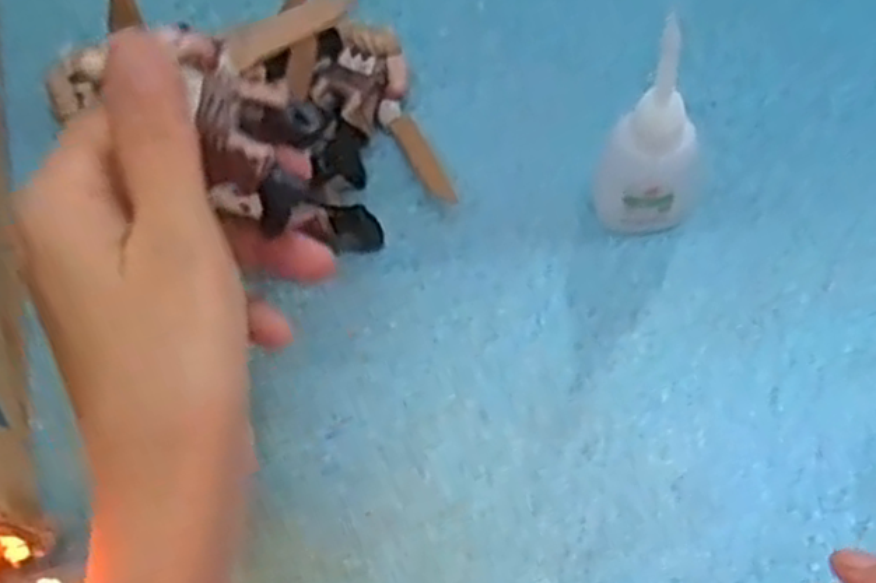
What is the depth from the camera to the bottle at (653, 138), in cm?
30.6
